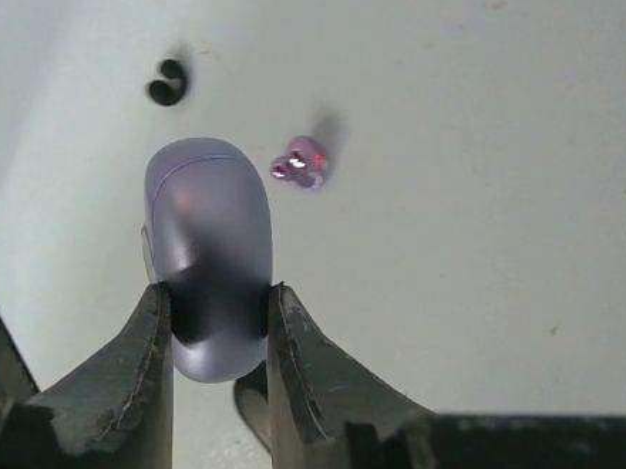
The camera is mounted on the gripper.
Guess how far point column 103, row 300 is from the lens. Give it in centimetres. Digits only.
41.1

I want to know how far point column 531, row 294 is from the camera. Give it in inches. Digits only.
10.3

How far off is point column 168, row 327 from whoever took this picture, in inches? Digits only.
4.4

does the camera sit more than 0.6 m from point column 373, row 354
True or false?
false

